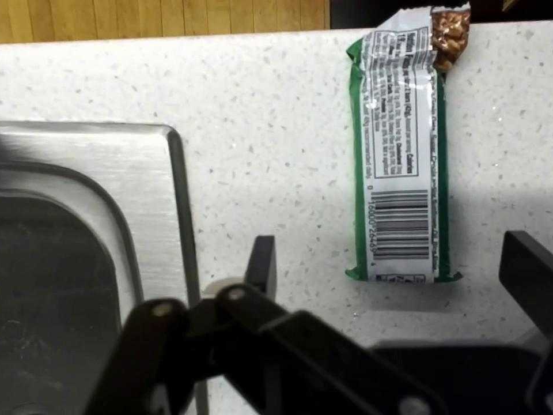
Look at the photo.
> Figure out whether the sink at (151, 149) or the green bar at (401, 161) is nearer the camera.
green bar
> How far off is the spot at pixel (322, 302) from whoever took this picture? Use cm.
22.2
> How far does the spot at pixel (189, 106) lie from the point of view of this shot? Use cm.
21.6
> Given the spot at pixel (402, 86) and the spot at pixel (269, 363), return the one farther from the camera.
spot at pixel (402, 86)
> Can you measure the green bar at (401, 161) to the sink at (151, 149)? Use cm.
12.4
